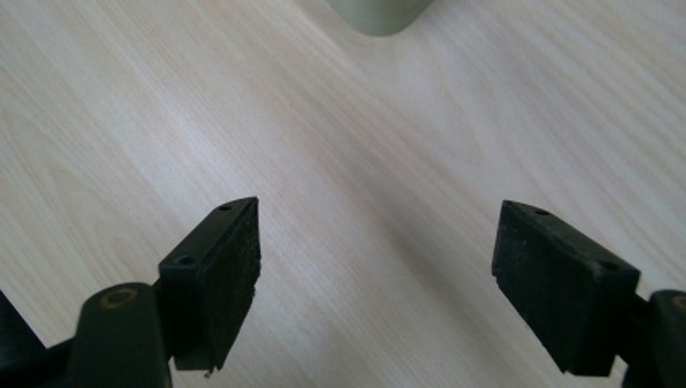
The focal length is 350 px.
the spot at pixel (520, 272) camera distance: 3 in
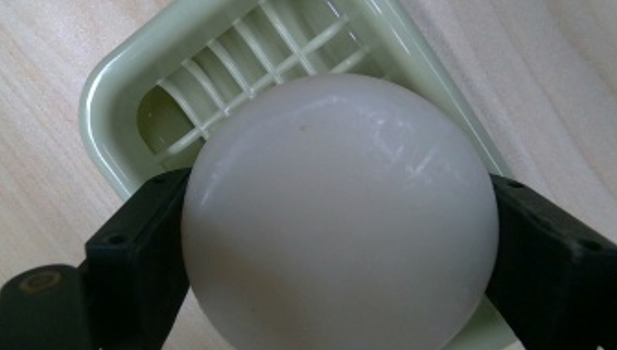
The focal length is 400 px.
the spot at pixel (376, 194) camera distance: 3 in
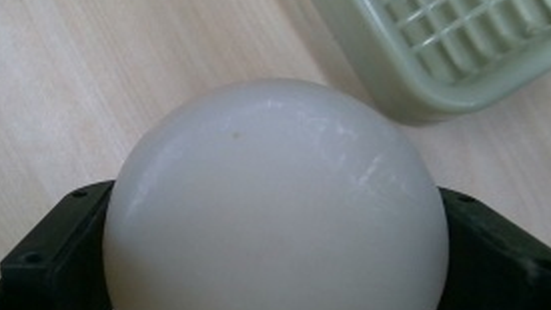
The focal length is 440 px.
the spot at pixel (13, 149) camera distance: 6 in
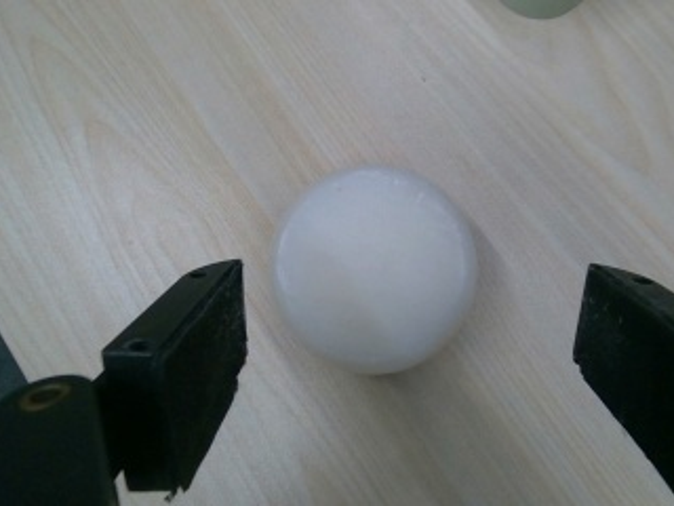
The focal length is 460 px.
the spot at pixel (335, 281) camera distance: 5 in
